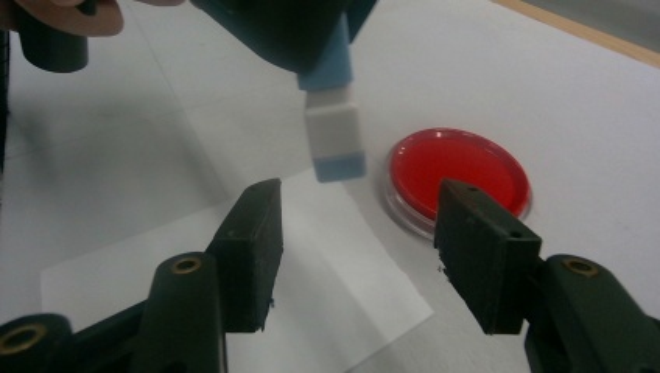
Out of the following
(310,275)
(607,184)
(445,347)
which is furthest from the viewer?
(607,184)

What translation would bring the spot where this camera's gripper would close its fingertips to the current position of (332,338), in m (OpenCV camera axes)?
(-0.008, 0.057, 0.027)

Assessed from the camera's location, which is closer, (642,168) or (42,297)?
(42,297)

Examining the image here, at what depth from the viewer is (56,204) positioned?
7.19 inches

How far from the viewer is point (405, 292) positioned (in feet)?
0.505

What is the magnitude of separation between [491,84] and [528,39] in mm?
110

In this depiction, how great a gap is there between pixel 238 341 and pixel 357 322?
5.0 cm

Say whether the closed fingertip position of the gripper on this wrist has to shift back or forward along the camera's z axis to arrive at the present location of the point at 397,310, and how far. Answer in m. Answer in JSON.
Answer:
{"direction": "forward", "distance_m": 0.036}

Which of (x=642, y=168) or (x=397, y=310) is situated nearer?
(x=397, y=310)

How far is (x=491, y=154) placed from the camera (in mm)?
200

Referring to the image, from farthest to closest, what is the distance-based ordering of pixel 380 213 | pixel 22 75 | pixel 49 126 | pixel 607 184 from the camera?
pixel 22 75, pixel 49 126, pixel 607 184, pixel 380 213

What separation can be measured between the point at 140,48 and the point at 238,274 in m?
0.308

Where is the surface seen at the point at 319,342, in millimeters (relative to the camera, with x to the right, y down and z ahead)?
(-4, 64, 138)

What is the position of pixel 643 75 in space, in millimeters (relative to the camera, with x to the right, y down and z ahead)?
(277, -98, 297)

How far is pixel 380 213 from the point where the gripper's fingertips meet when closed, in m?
0.075

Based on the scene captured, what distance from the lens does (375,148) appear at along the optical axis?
221mm

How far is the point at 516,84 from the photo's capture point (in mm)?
281

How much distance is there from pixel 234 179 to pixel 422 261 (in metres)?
0.114

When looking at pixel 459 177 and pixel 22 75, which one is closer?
pixel 459 177

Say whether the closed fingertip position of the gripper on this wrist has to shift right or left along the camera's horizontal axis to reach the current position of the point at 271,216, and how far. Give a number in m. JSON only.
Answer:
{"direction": "left", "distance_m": 0.024}

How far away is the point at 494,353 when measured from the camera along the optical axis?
13.7 centimetres

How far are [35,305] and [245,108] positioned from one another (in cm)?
16.3

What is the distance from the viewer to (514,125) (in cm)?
24.3

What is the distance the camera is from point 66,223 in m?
0.175

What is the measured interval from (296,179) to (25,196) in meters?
0.149

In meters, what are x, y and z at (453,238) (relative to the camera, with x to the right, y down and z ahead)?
(0.033, 0.014, 0.089)

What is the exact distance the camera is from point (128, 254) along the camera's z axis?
164 millimetres
